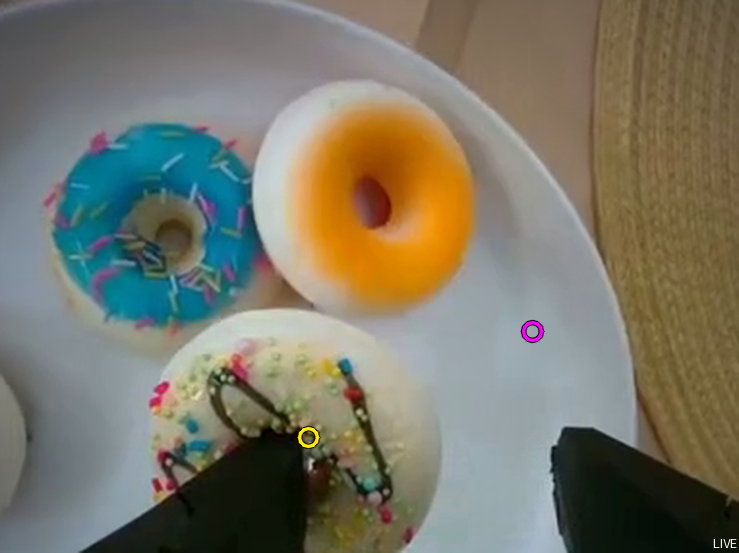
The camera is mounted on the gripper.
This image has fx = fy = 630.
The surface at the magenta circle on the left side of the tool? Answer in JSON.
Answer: {"estimate": false}
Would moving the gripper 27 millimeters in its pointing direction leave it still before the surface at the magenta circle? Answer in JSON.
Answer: {"estimate": true}
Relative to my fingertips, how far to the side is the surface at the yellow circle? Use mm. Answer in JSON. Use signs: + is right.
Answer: {"right_mm": -21}
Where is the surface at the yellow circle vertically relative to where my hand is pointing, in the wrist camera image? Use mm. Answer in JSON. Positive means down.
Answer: {"down_mm": -9}
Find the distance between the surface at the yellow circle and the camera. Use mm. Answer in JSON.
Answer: {"estimate_mm": 93}
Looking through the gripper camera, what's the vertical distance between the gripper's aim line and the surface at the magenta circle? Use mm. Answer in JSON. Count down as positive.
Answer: {"down_mm": -3}
